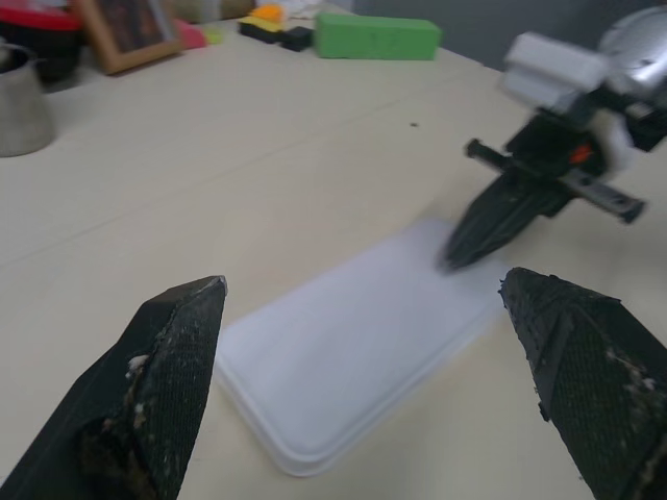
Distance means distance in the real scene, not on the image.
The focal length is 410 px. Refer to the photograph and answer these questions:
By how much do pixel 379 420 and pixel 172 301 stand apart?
0.176m

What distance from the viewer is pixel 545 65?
0.194 metres

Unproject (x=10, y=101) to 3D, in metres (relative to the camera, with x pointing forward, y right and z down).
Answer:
(0.347, -0.276, -0.131)

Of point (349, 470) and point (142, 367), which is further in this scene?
point (349, 470)

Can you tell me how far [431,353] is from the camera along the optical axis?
10.06 inches

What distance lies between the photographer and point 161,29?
52.8 cm

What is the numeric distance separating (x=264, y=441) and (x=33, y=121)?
0.357 m

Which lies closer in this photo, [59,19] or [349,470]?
[349,470]

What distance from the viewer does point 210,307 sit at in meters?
0.089

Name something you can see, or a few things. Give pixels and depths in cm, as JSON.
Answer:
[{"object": "case", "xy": [354, 359], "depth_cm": 24.5}]

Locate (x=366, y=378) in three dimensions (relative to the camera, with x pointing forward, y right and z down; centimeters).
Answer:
(23.8, 1.9, 7.2)

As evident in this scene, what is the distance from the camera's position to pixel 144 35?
1.683ft

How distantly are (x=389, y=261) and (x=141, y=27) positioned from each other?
45.2 cm

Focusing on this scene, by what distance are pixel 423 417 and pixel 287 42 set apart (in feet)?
1.940

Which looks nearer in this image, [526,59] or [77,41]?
[526,59]

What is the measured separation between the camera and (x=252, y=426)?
21.2 cm

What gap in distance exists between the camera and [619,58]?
0.718 ft

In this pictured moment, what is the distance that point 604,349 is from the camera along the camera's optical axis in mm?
66
